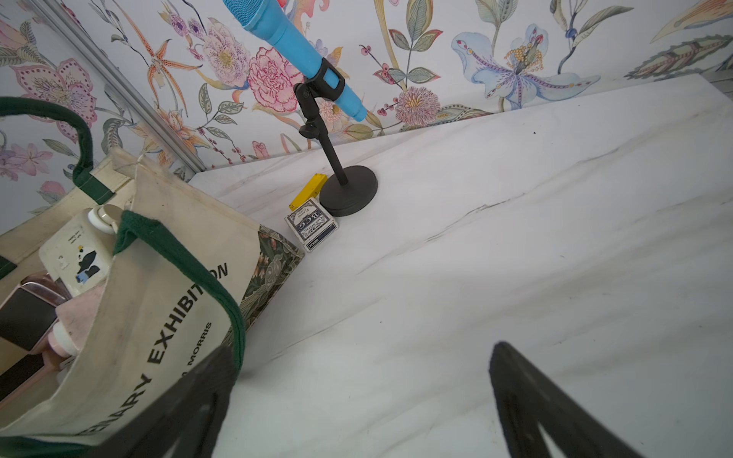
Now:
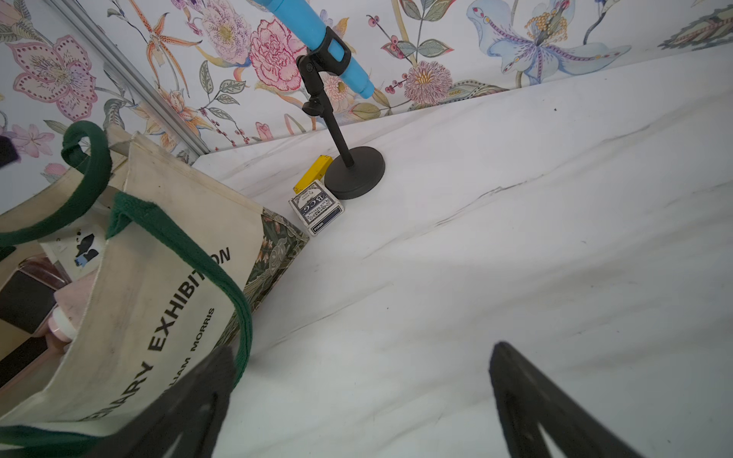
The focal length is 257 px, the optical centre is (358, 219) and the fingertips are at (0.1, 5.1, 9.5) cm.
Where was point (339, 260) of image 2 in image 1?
[334, 276]
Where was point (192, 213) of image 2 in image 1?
[194, 232]
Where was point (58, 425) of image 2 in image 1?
[57, 438]
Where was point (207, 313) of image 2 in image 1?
[204, 327]
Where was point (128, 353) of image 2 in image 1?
[128, 365]
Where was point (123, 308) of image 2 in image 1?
[126, 320]
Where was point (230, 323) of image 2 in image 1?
[226, 338]
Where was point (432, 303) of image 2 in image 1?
[424, 315]
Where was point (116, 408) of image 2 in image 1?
[114, 422]
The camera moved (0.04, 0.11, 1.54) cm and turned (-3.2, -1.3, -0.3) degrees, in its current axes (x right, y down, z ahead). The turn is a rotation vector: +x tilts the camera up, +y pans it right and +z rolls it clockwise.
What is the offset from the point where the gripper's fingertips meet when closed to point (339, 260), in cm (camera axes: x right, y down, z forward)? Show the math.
Match in image 1: (334, 276)
Lens distortion: small
Without the rotation = (334, 276) rotated by (3.2, 1.3, 0.3) degrees = (340, 261)
Disparity in x = 340 − 339 = 1 px, too small to triangulate
Depth by eye ≈ 35.5 cm
Right of the camera ≈ -2.6 cm
Down from the camera ≈ 5.3 cm
From the fingertips = (right, down, depth) − fingertips = (-2.6, 5.3, 35.5) − (0.1, 5.1, 9.5) = (-2.7, 0.2, 26.0) cm
Between the fingers? no
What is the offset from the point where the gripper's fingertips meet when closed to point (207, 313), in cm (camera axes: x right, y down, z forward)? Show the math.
Match in image 1: (204, 327)
Lens distortion: small
Without the rotation = (204, 327) rotated by (3.2, 1.3, 0.3) degrees = (214, 308)
Disparity in x = 214 − 207 = 7 px, too small to triangulate
Depth by eye ≈ 22.9 cm
Right of the camera ≈ -13.5 cm
Down from the camera ≈ 7.8 cm
From the fingertips = (right, down, depth) − fingertips = (-13.5, 7.8, 22.9) − (0.1, 5.1, 9.5) = (-13.6, 2.7, 13.4) cm
Between the fingers? no
